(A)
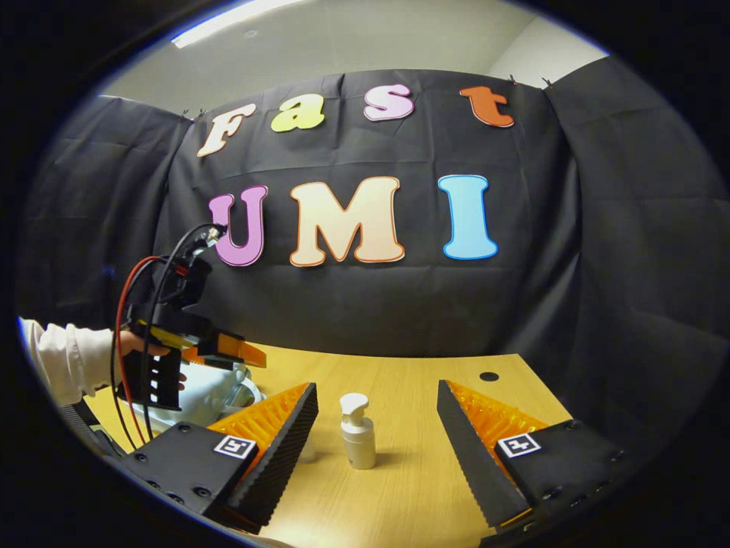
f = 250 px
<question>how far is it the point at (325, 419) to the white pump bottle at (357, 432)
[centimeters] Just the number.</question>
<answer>22.4</answer>
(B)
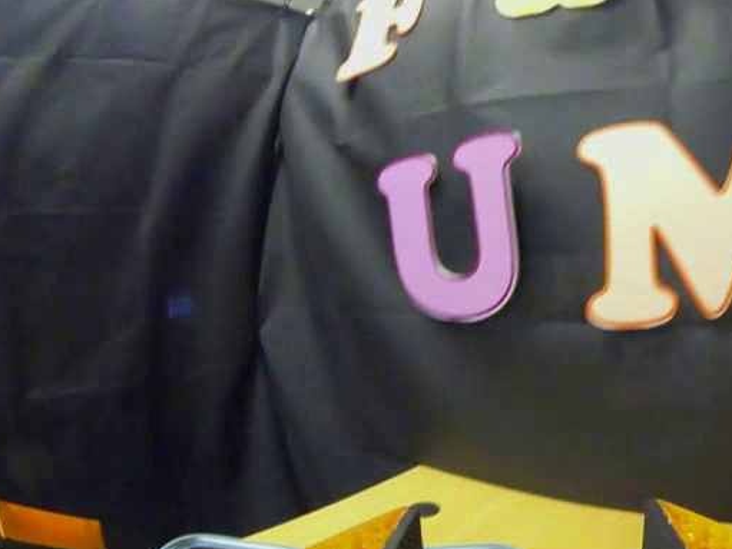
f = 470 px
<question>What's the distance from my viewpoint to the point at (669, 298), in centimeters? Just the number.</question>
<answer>47.6</answer>
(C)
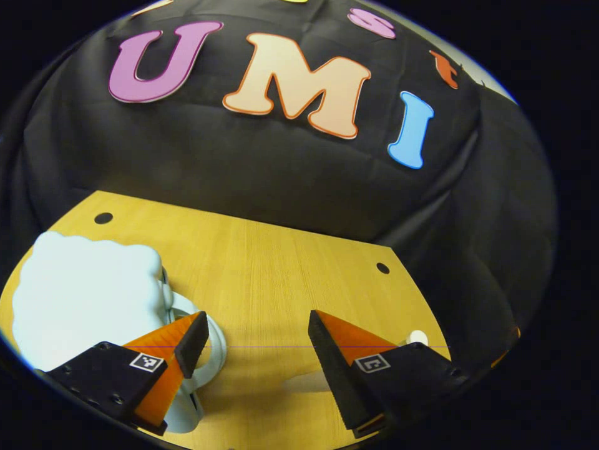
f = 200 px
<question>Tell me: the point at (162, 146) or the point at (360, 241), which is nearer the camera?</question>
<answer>point at (162, 146)</answer>
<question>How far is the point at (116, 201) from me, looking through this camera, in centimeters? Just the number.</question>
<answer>40.0</answer>
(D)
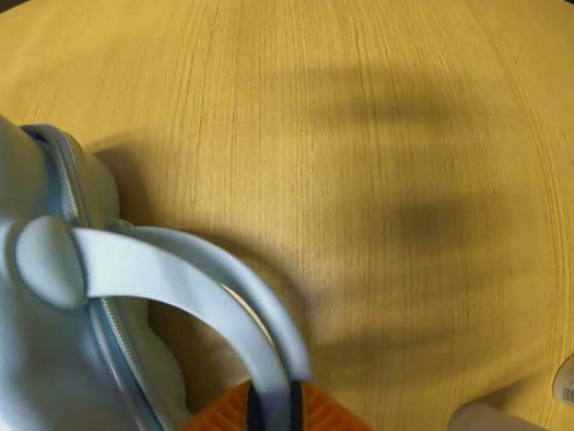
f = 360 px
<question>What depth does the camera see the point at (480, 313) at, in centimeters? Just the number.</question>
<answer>17.1</answer>
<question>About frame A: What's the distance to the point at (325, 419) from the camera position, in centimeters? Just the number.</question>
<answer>43.9</answer>
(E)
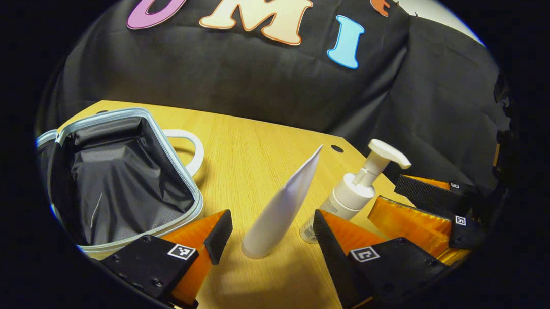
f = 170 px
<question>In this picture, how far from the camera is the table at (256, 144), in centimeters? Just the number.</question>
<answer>45.0</answer>
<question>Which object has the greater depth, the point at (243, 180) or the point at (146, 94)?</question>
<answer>point at (146, 94)</answer>
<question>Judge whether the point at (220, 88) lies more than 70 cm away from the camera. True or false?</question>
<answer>False.</answer>
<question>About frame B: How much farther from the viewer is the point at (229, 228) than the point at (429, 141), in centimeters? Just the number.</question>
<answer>29.8</answer>
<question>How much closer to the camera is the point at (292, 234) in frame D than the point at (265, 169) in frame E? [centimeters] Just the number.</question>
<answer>17.5</answer>
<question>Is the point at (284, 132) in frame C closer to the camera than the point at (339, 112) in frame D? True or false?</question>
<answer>False.</answer>
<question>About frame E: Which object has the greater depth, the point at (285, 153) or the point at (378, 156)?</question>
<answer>point at (285, 153)</answer>
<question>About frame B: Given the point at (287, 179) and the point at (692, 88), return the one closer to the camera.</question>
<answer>point at (692, 88)</answer>
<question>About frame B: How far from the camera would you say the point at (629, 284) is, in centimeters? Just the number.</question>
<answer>51.8</answer>
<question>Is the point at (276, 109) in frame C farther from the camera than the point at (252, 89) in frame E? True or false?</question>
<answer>False.</answer>
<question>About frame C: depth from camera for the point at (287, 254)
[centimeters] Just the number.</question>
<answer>48.4</answer>
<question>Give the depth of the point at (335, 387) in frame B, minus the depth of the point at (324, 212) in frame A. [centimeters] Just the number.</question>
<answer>21.1</answer>
